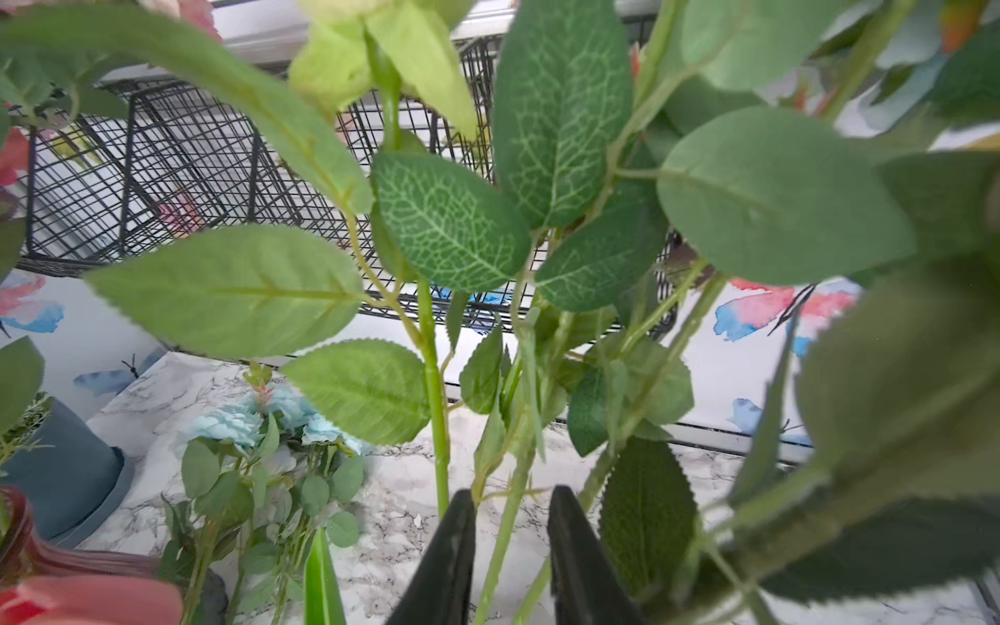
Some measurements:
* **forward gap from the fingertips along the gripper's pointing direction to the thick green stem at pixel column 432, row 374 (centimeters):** 4
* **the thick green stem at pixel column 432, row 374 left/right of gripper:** left
